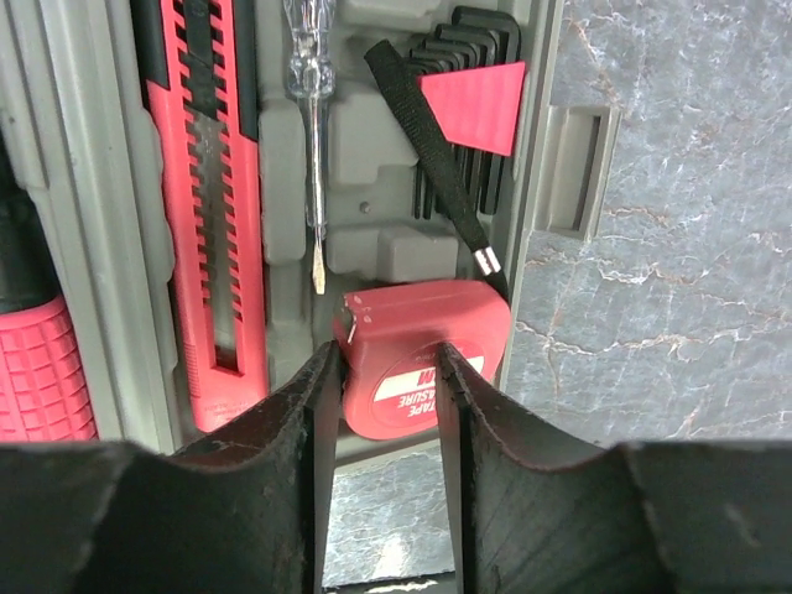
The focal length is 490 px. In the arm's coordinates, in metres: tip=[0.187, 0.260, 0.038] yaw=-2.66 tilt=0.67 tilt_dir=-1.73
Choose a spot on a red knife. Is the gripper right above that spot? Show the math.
Red knife: at (204, 186)
Spot straight below the gripper: (386, 355)
Error right in the picture ≈ -0.044 m
Error up in the picture ≈ 0.054 m
Picture right, in the arm's axes = (cos(yaw), sin(yaw)) = (cos(-2.66), sin(-2.66)) = (-0.886, -0.463)
Picture up, in the arm's axes = (-sin(yaw), cos(yaw)) = (0.463, -0.886)
Move = error right × picture right + error up × picture up = -0.044 × (-0.886, -0.463) + 0.054 × (0.463, -0.886) = (0.064, -0.027) m
Goal = tip + move = (0.187, 0.260) + (0.064, -0.027) = (0.251, 0.233) m
Length of the move = √(0.064² + (-0.027)²) = 0.069 m
Lined up (within 0.02 m)? 0.069 ≥ 0.02, so no
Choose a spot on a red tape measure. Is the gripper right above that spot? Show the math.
Red tape measure: at (421, 322)
Spot straight below the gripper: (386, 355)
Error right in the picture ≈ 0.008 m
Error up in the picture ≈ 0.013 m
Picture right, in the arm's axes = (cos(yaw), sin(yaw)) = (cos(-2.66), sin(-2.66)) = (-0.886, -0.463)
Picture up, in the arm's axes = (-sin(yaw), cos(yaw)) = (0.463, -0.886)
Move = error right × picture right + error up × picture up = 0.008 × (-0.886, -0.463) + 0.013 × (0.463, -0.886) = (-0.001, -0.015) m
Goal = tip + move = (0.187, 0.260) + (-0.001, -0.015) = (0.186, 0.245) m
Length of the move = √((-0.001)² + (-0.015)²) = 0.015 m
Lined up (within 0.02 m)? 0.015 < 0.02, so yes
